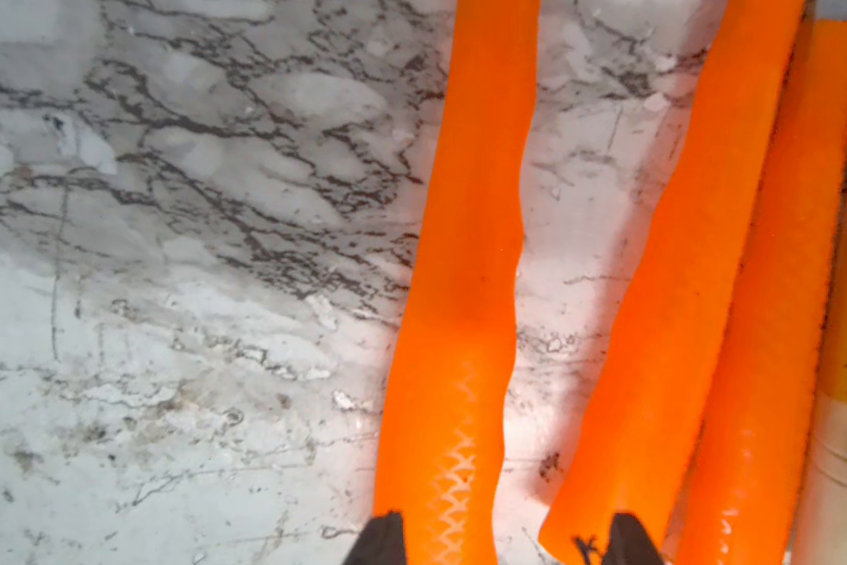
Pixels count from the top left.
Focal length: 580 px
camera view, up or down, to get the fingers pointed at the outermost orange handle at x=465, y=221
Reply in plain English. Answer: Up from the camera's view.
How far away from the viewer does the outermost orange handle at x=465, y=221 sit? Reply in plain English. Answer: Its depth is about 11.6 centimetres.
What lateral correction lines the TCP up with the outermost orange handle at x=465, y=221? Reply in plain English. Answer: 0.5 centimetres to the left, approximately.
